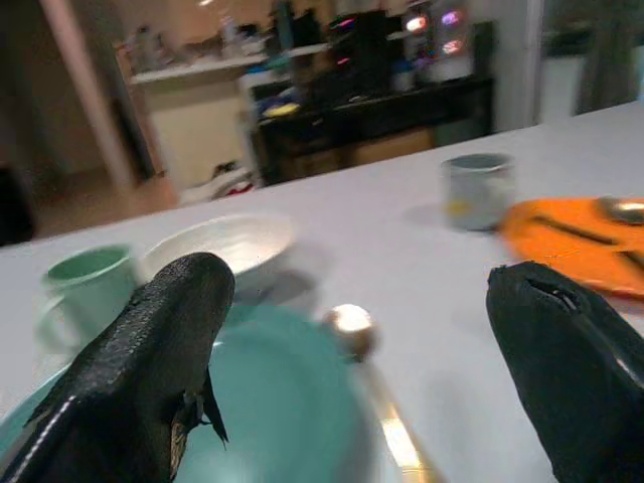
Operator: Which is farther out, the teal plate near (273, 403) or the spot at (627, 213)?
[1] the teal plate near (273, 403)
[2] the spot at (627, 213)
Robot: 2
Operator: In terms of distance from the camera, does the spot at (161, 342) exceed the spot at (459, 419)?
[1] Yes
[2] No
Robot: 2
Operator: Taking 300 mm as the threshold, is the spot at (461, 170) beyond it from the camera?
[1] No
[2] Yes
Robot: 2
